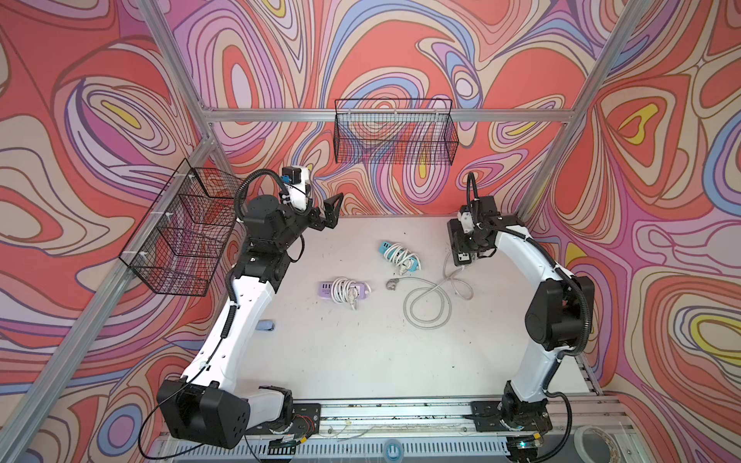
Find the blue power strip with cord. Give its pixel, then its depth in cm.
(406, 262), 99.7 cm
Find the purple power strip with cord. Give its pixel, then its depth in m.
(343, 290), 0.920 m
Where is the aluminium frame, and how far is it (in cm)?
(569, 115), 91.0 cm
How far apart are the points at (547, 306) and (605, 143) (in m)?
0.618
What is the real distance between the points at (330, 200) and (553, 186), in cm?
88.1
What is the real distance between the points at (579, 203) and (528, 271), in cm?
52.5
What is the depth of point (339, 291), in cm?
92.0
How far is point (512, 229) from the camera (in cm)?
64.0
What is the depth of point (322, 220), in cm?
63.2
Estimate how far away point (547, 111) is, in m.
0.922
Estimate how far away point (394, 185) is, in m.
1.153
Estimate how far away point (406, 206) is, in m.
1.235
